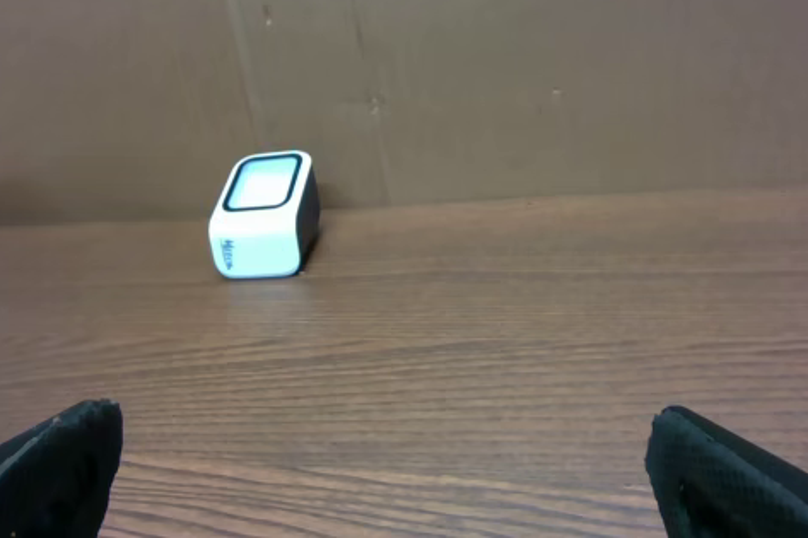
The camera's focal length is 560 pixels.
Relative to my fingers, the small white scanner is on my left.
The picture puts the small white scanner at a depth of 52cm.
